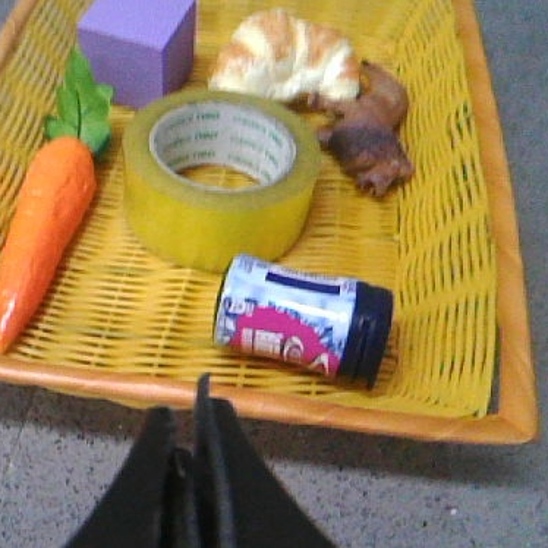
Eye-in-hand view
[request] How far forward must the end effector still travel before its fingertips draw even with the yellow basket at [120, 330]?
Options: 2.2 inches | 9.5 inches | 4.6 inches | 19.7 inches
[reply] 9.5 inches
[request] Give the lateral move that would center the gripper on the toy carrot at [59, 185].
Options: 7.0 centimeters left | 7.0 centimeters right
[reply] 7.0 centimeters left
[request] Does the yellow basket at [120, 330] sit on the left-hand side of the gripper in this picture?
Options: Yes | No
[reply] Yes
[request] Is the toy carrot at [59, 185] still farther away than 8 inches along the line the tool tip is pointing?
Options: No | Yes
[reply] Yes
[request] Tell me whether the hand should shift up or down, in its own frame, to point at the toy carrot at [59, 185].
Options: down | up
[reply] down
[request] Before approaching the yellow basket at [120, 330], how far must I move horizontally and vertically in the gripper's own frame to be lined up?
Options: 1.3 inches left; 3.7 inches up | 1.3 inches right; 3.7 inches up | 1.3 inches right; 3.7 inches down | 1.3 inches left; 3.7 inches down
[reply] 1.3 inches left; 3.7 inches down
